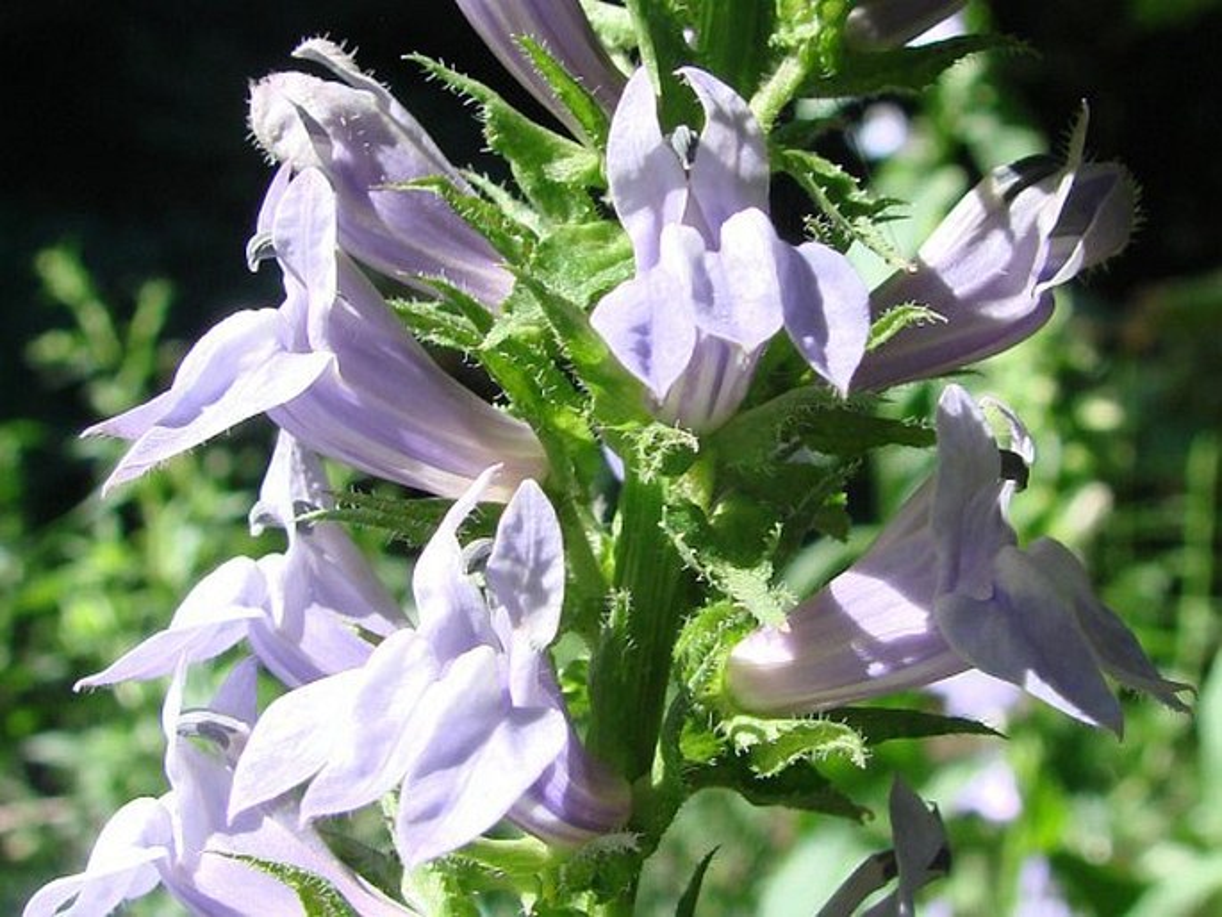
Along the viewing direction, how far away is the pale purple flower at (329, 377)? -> about 17.0 centimetres
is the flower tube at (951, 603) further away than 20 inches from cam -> no
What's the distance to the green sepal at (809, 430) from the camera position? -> about 17.0 centimetres
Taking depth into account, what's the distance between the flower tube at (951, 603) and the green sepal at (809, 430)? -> about 1.6 centimetres
